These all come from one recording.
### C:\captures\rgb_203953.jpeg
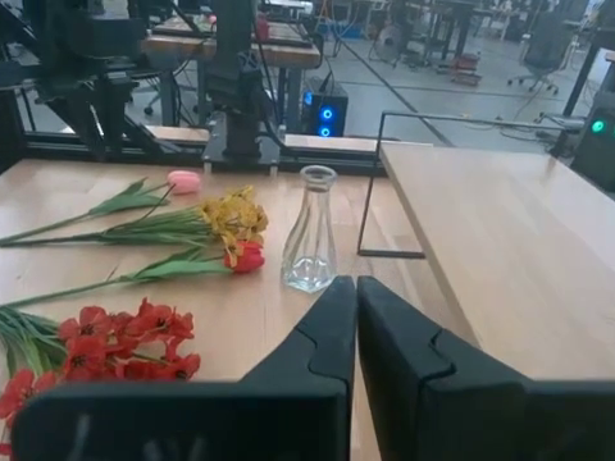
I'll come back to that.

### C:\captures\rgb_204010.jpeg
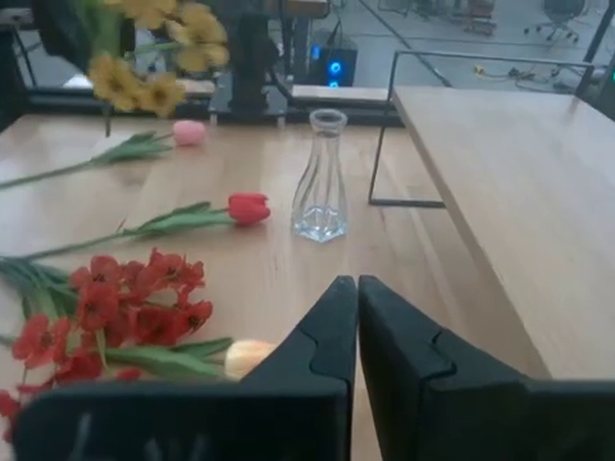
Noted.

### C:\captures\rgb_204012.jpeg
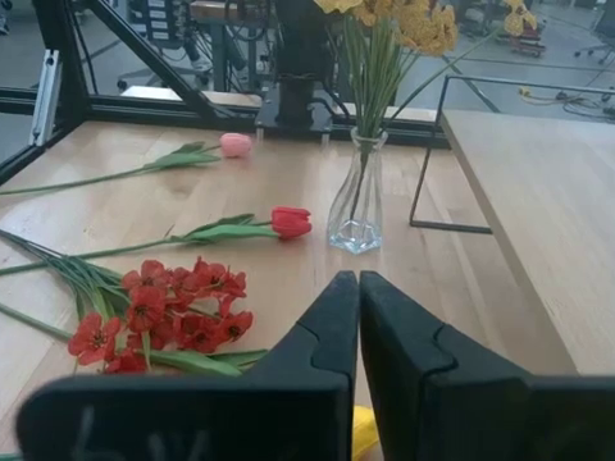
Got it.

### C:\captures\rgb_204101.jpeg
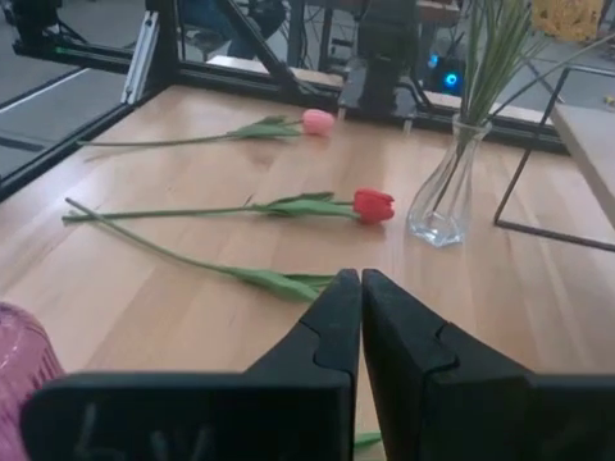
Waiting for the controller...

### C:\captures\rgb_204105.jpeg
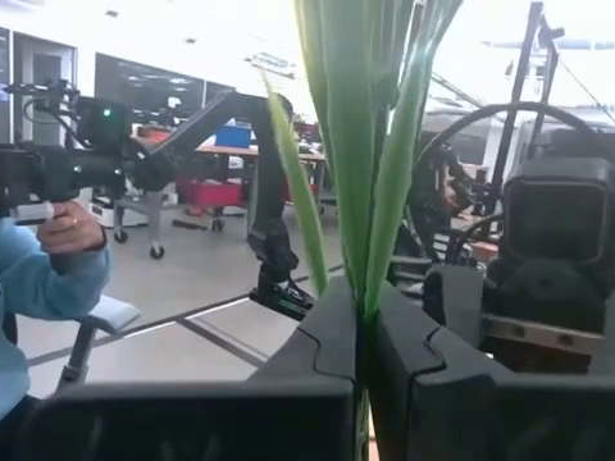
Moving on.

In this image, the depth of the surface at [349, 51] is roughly 0.08 meters.
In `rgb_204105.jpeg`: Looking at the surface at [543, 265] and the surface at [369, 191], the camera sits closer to the surface at [369, 191].
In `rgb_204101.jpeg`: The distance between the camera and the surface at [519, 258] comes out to 0.43 meters.
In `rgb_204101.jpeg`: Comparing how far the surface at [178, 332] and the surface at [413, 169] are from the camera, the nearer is the surface at [178, 332].
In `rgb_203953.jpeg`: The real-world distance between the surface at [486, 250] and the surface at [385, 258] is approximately 0.24 meters.
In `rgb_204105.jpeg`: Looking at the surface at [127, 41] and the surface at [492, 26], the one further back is the surface at [127, 41].
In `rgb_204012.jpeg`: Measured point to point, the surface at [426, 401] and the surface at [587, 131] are 0.44 meters apart.
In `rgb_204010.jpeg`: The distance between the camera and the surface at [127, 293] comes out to 0.32 meters.
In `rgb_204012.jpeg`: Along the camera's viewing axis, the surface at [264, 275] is 0.42 meters out.
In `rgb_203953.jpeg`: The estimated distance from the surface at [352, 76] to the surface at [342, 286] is 4.53 meters.
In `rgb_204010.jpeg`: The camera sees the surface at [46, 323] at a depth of 0.27 meters.
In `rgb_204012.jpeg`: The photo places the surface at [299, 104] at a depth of 0.68 meters.
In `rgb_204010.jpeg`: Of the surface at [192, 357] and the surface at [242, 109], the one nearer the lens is the surface at [192, 357].
